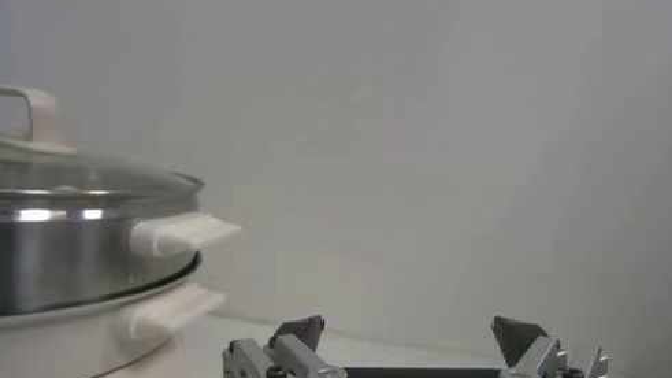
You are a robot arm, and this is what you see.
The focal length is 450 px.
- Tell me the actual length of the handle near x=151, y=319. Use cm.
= 8.4
